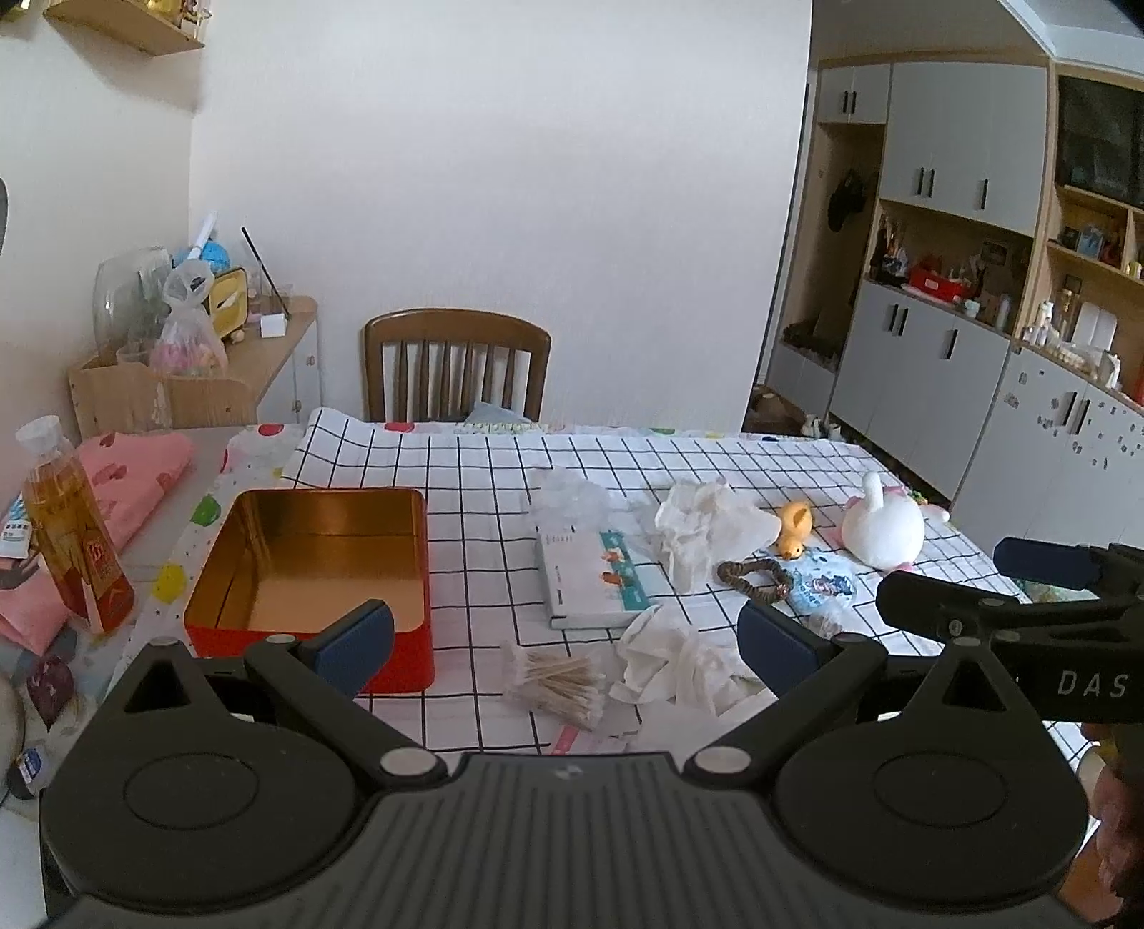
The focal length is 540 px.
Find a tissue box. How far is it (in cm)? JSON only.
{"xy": [590, 572], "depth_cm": 47.7}
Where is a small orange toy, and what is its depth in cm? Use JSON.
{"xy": [796, 514], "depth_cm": 60.0}
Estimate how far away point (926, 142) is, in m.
1.801
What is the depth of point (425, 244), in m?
1.202
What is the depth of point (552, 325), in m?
1.397
